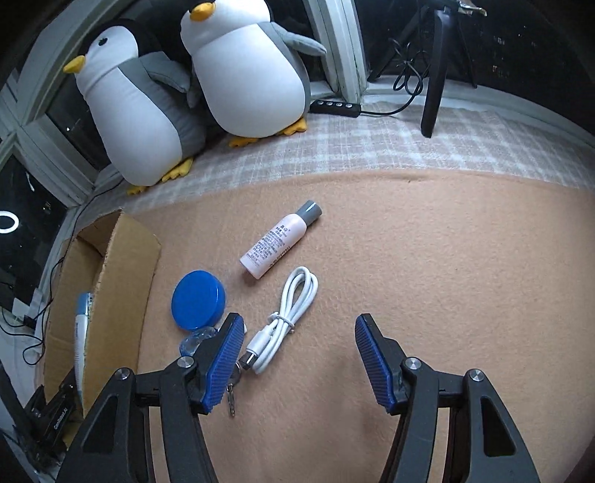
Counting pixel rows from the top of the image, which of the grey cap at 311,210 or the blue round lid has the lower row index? the grey cap
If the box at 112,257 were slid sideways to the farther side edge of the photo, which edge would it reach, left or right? right
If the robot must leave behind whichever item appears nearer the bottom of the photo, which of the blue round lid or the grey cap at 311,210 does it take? the grey cap
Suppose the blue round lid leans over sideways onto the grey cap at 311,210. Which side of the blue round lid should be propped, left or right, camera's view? right
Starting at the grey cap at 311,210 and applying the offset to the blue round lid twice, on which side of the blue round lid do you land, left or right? left
